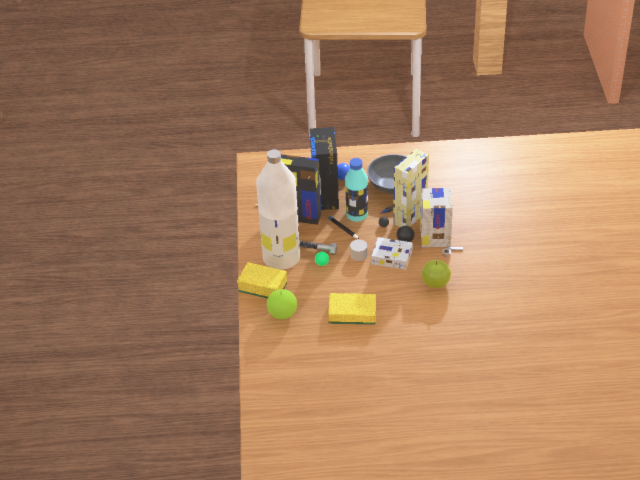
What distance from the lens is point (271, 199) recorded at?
9.394ft

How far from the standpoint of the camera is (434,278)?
2.909m

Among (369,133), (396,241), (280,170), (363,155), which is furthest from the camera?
(369,133)

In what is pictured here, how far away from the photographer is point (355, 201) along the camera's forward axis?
3.079 m

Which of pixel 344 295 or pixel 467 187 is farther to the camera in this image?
pixel 467 187

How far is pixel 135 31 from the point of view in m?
5.339

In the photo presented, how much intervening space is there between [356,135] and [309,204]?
5.739 ft

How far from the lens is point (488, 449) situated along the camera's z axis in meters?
2.614

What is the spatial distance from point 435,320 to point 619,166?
70.9cm

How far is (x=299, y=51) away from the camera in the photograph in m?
5.196

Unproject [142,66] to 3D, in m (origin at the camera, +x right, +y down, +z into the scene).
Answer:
(-0.705, -0.689, 5.157)

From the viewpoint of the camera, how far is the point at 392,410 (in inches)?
106.11

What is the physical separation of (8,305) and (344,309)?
1716 millimetres

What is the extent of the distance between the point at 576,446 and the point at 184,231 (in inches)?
83.62

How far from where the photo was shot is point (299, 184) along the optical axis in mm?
3042

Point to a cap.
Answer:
(358,250)

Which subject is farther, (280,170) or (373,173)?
(373,173)

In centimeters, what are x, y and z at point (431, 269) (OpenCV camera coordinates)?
(25.0, 6.6, 291.3)
